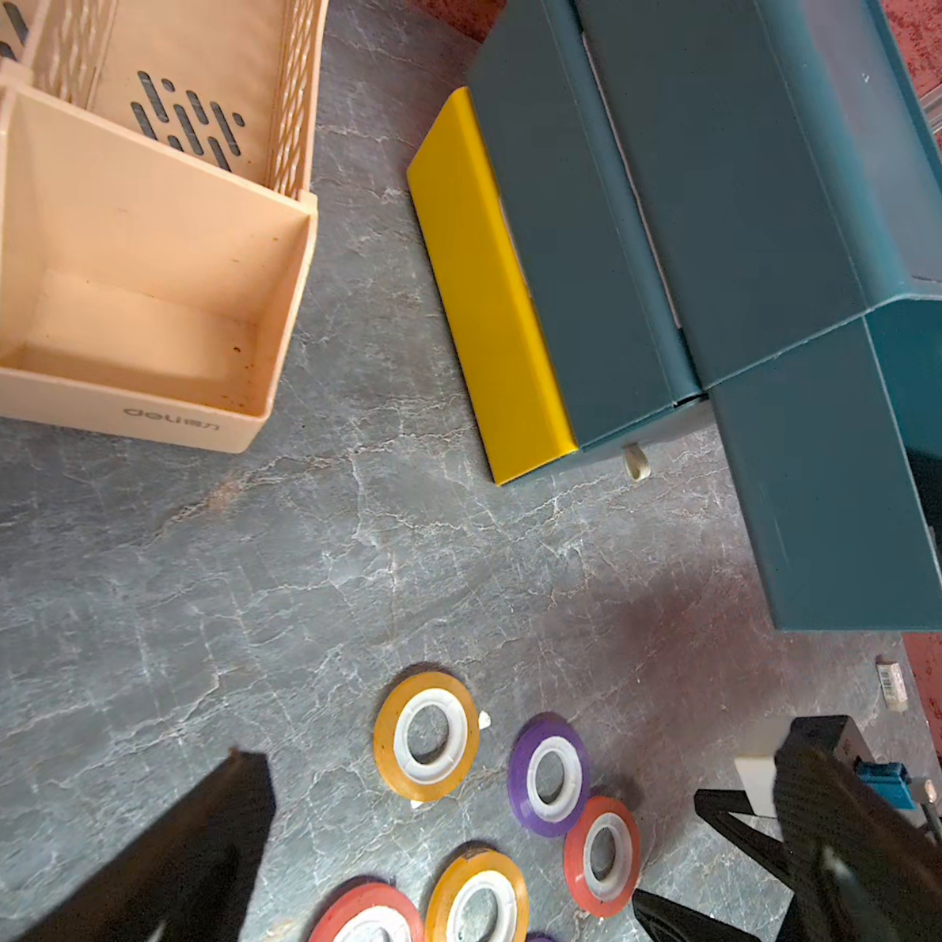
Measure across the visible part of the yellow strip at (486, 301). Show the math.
True span ≈ 19.5 cm
Edge pixels: (433, 127), (537, 467)
Span in pixels = sqrt((537 - 433)^2 + (467 - 127)^2) = 356 px
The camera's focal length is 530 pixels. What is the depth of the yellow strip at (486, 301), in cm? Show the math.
Depth = focal length * true span / span in pixels = 530 * 19.5 / 356 = 29.0 cm
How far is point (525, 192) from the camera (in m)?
0.265
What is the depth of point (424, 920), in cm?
24.6
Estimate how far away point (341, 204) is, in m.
0.320
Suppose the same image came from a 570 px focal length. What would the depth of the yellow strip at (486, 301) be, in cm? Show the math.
Depth = focal length * true span / span in pixels = 570 * 19.5 / 356 = 31.2 cm
